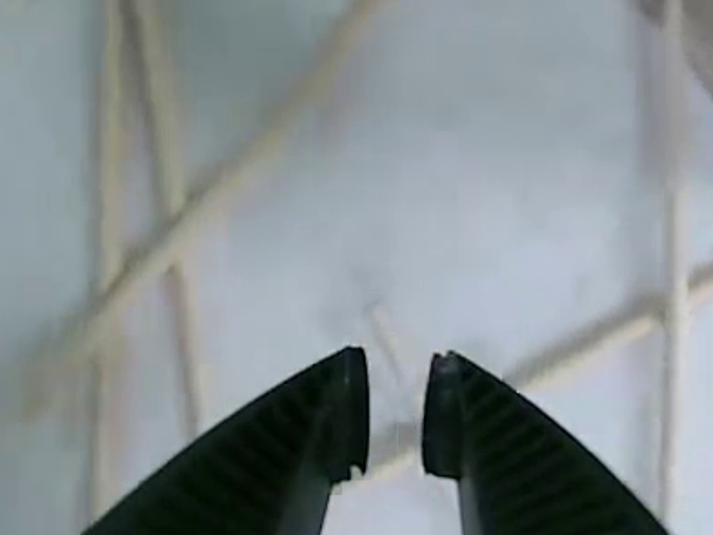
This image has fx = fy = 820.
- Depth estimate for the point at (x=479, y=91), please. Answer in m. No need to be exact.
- roughly 0.22 m
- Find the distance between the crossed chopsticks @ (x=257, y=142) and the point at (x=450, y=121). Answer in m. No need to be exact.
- roughly 0.05 m
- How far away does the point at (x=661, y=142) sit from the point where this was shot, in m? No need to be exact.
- roughly 0.22 m
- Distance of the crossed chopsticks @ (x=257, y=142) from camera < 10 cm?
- no
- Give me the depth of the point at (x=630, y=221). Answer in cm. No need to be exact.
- roughly 22 cm
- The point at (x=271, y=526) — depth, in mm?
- roughly 96 mm
